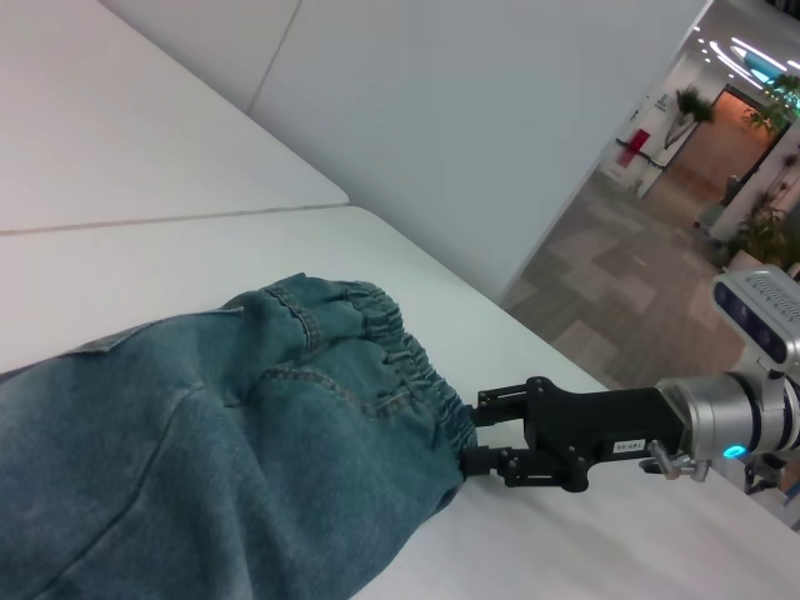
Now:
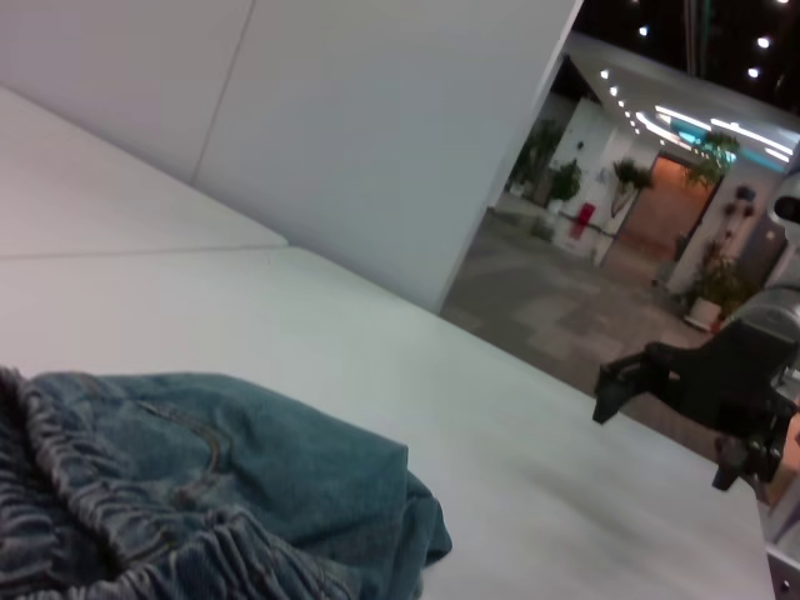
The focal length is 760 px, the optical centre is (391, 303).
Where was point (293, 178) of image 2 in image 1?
[361, 125]
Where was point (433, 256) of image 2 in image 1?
[507, 238]
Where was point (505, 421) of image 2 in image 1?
hidden
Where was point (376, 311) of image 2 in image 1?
[442, 303]
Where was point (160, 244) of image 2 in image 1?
[215, 210]
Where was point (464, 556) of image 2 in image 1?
out of view
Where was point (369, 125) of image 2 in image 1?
[456, 78]
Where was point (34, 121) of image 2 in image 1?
[79, 23]
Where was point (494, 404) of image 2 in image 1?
hidden
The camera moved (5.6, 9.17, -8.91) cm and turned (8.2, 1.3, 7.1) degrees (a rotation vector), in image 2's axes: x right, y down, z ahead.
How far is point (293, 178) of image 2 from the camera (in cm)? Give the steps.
In image 1: (361, 125)
Lens distortion: small
With the camera's turn undone = (361, 125) rotated by (-8.2, -1.3, -7.1) degrees = (330, 242)
Shift in y = 242 − 178 = 64 px
Pixels from centre = 242 − 303 = -61 px
Depth = (focal length × move down − pixels from centre × move ahead) / shift = (760 × 9.17 − (-61) × (-8.91)) / 64 = (6969.2 − 543.51) / 64 = 6425.69 / 64 = 100.4 cm
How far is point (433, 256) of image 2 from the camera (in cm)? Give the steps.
In image 1: (507, 238)
Lens distortion: small
With the camera's turn undone = (507, 238) rotated by (-8.2, -1.3, -7.1) degrees = (487, 334)
Shift in y = 334 − 256 = 78 px
Pixels from centre = 334 − 303 = 31 px
Depth = (focal length × move down − pixels from centre × move ahead) / shift = (760 × 9.17 − 31 × (-8.91)) / 78 = (6969.2 − (-276.21)) / 78 = 7245.41 / 78 = 92.9 cm
